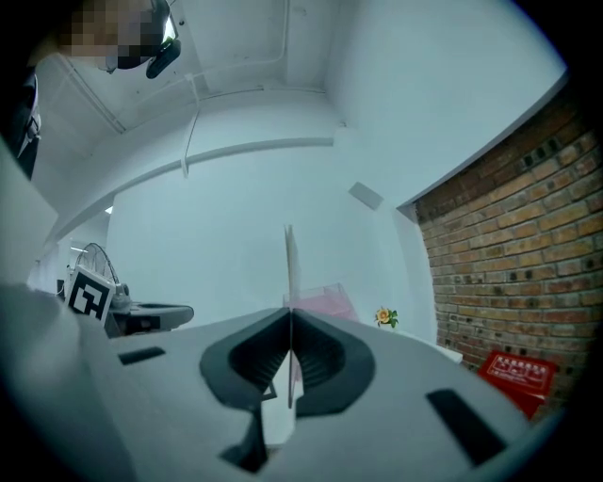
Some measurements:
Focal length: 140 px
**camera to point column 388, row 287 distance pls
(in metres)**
It's about 0.81 metres away.

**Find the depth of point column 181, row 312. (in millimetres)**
Estimated at 175 millimetres.

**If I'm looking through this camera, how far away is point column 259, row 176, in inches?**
The depth is 36 inches.

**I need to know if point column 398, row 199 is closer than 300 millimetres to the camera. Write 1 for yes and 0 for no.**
0

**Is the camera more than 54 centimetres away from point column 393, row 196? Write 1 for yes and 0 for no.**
1

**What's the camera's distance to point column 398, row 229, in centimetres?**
I'd say 74 centimetres.

